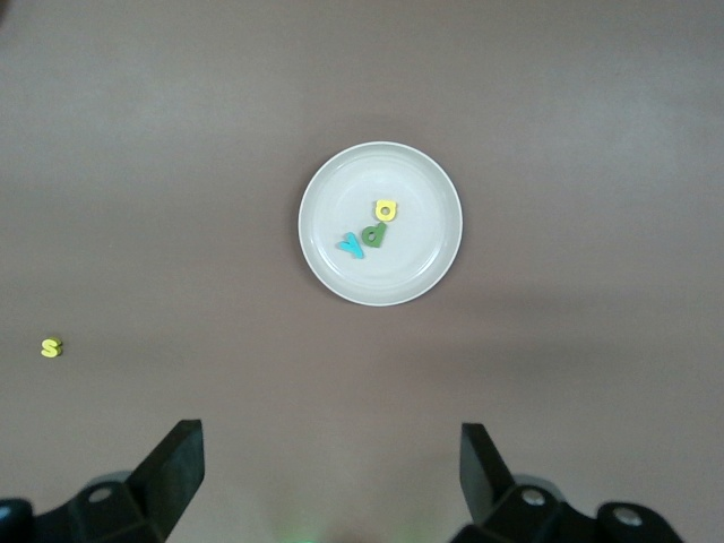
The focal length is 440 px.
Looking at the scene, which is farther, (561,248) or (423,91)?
(561,248)

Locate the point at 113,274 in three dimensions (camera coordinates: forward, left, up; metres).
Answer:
(0.556, 0.321, -0.001)

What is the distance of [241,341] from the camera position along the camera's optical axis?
1.900ft

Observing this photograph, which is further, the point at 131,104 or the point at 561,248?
the point at 561,248

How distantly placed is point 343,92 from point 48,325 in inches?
19.03

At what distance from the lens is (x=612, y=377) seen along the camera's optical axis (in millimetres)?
602

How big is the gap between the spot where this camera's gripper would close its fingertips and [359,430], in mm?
473

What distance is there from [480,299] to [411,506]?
0.324 m

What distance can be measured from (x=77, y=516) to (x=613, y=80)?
632mm

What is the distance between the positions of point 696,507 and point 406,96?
2.375 ft

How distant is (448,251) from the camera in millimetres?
545

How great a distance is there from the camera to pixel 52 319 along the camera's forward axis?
56.6cm

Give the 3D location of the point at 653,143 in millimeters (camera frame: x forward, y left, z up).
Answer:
(541, -360, 163)

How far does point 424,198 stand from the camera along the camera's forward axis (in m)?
0.539

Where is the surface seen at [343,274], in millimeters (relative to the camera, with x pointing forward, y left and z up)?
(554, 27, -1)

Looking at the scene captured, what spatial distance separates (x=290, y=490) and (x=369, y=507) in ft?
0.388

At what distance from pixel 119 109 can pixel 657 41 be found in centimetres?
64.6

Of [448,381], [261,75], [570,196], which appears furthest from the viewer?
[448,381]

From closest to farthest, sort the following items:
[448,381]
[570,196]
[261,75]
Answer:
[261,75] < [570,196] < [448,381]

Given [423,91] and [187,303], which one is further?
[187,303]

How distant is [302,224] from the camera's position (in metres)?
0.528

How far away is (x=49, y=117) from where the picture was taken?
51.5 centimetres

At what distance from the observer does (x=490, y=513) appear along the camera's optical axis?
0.336ft

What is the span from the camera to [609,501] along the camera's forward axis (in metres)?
0.641

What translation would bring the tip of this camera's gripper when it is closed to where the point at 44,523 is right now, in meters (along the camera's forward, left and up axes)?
(-0.061, 0.065, 0.001)

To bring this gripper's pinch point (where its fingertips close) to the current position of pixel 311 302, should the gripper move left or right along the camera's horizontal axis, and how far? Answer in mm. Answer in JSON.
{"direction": "left", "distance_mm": 58}

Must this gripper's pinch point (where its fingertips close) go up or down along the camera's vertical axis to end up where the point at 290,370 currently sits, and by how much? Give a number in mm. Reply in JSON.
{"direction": "down", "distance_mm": 71}
